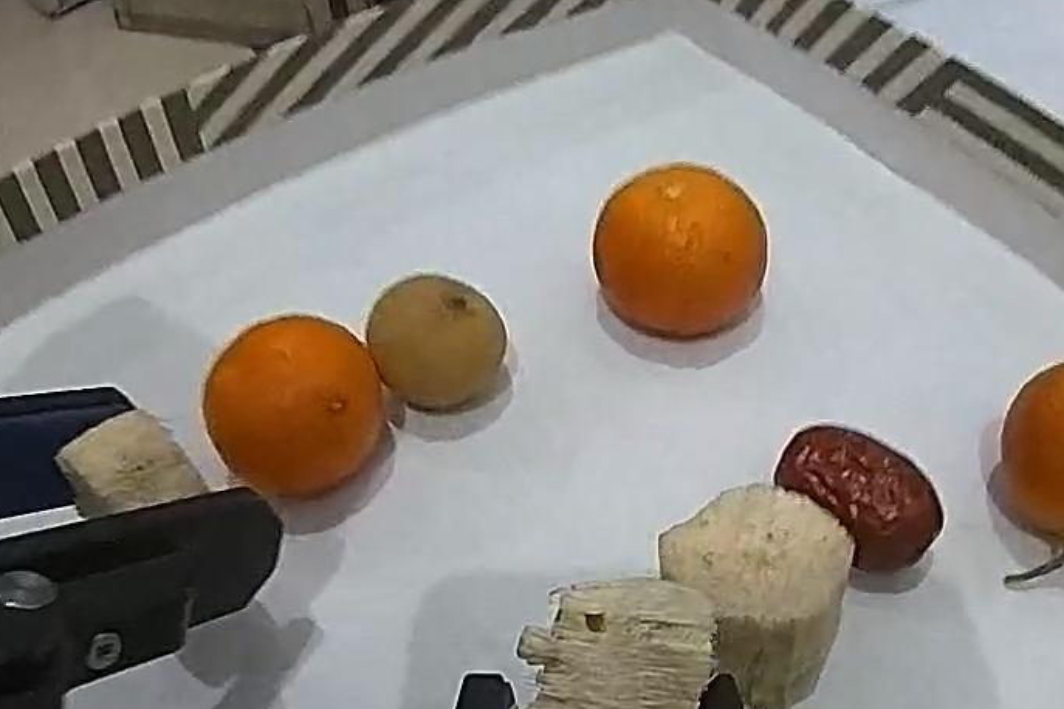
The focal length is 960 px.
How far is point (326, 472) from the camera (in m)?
0.157
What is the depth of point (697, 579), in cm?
13.5
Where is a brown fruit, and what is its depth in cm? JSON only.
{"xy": [437, 341], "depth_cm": 16.3}
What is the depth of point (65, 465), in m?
0.123
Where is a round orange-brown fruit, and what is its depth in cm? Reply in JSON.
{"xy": [679, 243], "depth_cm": 17.0}
